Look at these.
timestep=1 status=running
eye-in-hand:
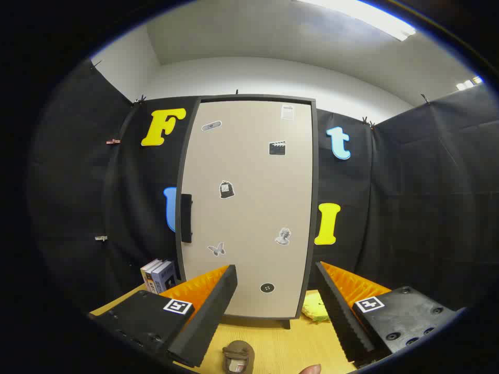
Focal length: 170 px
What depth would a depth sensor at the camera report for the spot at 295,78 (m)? ~1.148 meters
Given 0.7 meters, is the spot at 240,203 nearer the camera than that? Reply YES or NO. YES
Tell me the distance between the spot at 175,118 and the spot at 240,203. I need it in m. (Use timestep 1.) ~0.916 meters
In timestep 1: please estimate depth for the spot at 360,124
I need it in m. ~1.031 meters
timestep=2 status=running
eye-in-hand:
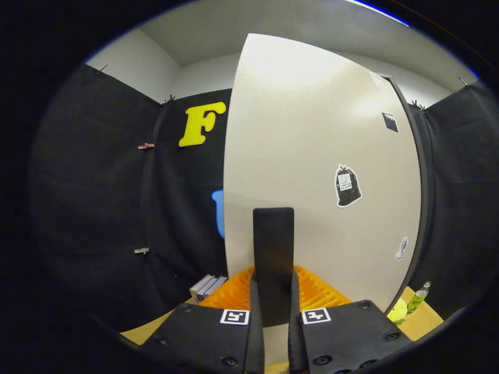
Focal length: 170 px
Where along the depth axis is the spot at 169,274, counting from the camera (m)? ~0.877 meters
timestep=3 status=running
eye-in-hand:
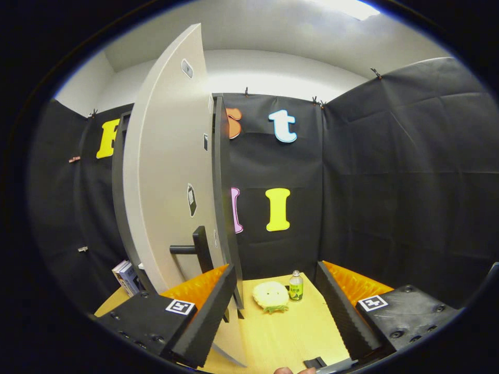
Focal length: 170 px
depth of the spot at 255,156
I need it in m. ~1.004 meters
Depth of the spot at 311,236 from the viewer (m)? ~1.043 meters
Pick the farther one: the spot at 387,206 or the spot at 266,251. The spot at 266,251
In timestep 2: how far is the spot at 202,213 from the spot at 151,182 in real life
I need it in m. ~0.400 meters
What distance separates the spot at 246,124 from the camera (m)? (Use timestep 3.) ~0.997 meters
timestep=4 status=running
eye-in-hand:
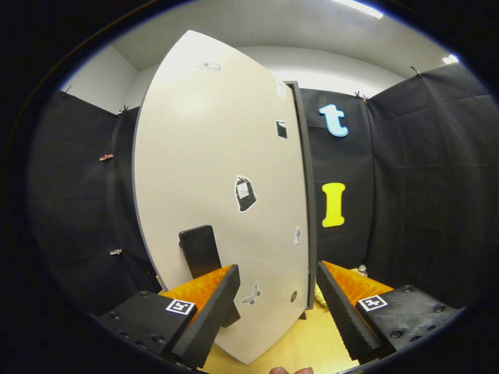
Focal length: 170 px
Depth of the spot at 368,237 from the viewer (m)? ~0.894 meters
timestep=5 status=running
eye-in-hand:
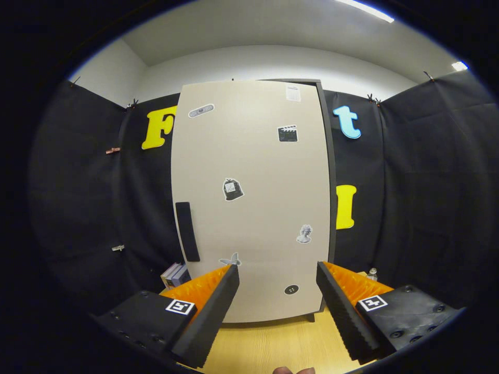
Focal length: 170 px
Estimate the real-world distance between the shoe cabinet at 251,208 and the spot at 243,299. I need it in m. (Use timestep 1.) ~0.349 meters
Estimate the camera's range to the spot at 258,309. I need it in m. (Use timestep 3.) ~0.562 meters
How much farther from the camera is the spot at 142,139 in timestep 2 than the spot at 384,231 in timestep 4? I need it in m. 0.129 meters
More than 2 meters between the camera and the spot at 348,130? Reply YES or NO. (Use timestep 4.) NO
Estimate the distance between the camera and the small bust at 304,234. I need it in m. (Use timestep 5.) ~0.301 meters
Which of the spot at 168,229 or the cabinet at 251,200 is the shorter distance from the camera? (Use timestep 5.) The cabinet at 251,200
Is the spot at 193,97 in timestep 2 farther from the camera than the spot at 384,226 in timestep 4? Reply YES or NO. YES
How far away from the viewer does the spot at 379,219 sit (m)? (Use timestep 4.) ~0.829 meters
